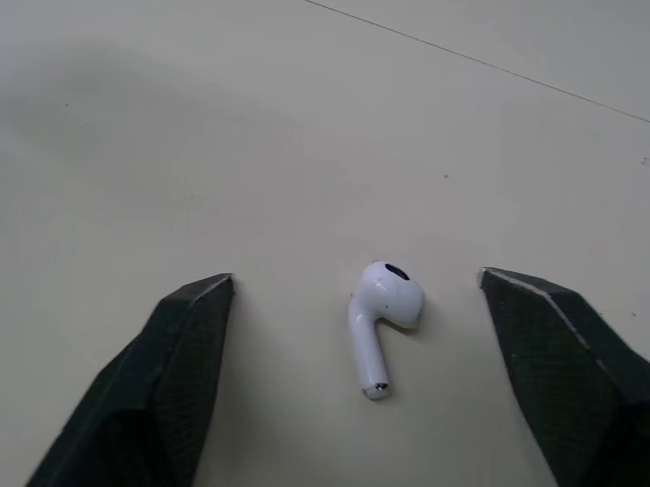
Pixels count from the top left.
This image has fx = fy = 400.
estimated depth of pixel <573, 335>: 6 cm
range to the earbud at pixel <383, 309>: 9 cm
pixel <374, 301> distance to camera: 9 cm
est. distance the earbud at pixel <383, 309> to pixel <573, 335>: 4 cm
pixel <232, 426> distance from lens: 8 cm
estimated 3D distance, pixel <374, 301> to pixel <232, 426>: 4 cm
